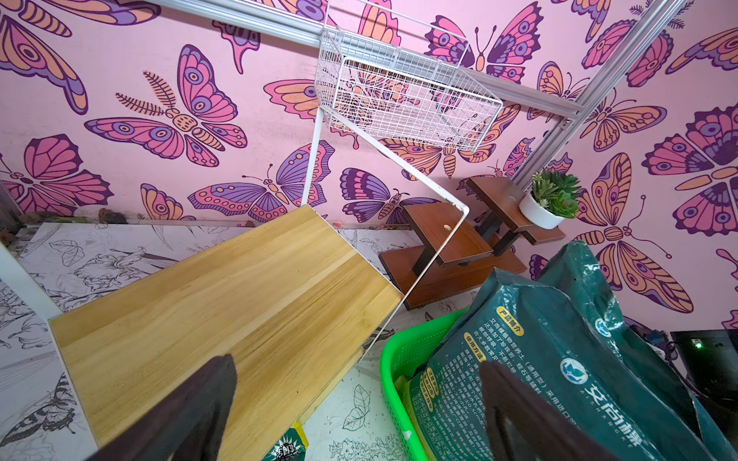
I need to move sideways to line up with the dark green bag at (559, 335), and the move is 18.2 centimetres to the right.
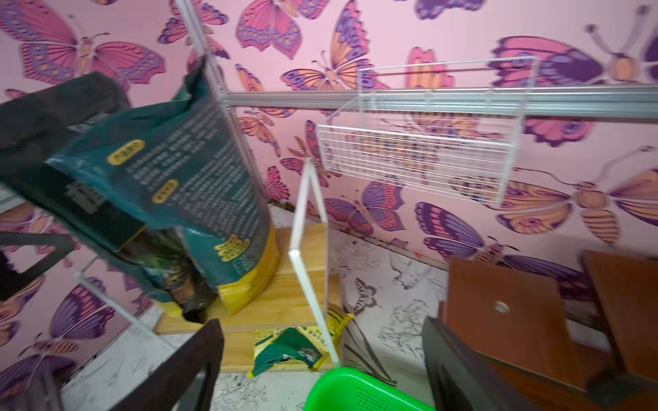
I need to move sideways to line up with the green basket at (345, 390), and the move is 3.7 centimetres to the right.
